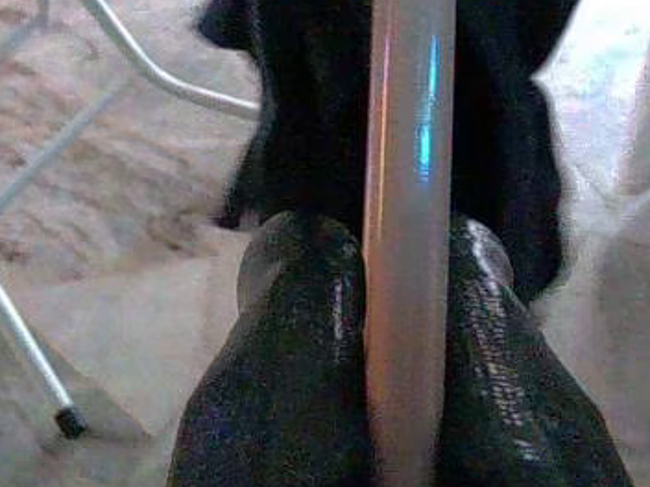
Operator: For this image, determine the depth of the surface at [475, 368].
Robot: about 6.5 centimetres
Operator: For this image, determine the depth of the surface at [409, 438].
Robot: about 6.3 centimetres
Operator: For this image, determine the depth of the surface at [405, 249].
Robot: about 6.6 centimetres
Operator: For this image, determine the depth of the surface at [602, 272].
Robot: about 87.9 centimetres
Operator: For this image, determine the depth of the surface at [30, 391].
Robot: about 86.2 centimetres
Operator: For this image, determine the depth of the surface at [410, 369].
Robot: about 6.3 centimetres
